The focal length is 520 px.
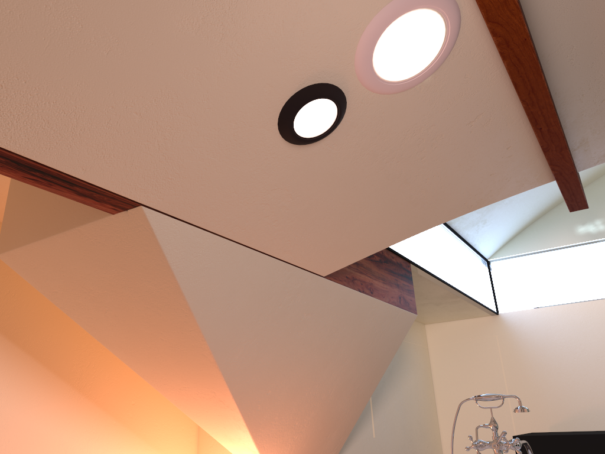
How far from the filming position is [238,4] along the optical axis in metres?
1.27

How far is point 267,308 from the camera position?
2236 millimetres

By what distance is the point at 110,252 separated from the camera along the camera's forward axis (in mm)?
1784

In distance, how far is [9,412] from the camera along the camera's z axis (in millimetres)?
2423

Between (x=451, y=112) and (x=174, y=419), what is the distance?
96.1 inches

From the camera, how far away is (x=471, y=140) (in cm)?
214

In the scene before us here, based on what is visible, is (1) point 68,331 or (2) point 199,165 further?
(1) point 68,331

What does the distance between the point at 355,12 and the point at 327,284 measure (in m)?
1.33

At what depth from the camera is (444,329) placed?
5745 mm

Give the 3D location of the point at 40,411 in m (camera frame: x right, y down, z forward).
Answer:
(-1.27, 0.79, 2.55)

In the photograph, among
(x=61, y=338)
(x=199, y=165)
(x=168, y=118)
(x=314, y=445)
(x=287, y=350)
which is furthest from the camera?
(x=314, y=445)

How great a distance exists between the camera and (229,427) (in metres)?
2.58

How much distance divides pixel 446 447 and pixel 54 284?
4.62 m

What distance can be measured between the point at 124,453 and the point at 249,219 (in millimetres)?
1788

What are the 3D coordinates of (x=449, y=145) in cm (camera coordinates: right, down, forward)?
(59, -41, 210)

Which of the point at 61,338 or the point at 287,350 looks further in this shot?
the point at 61,338

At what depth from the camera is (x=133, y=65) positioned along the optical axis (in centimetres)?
126

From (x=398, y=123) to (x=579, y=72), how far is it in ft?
2.72

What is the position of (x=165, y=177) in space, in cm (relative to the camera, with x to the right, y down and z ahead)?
(-41, -21, 155)

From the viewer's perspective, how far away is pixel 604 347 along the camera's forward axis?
192 inches

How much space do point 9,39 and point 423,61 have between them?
116 centimetres

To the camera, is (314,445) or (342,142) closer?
(342,142)

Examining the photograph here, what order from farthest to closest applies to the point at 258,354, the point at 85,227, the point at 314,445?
the point at 314,445 > the point at 258,354 > the point at 85,227
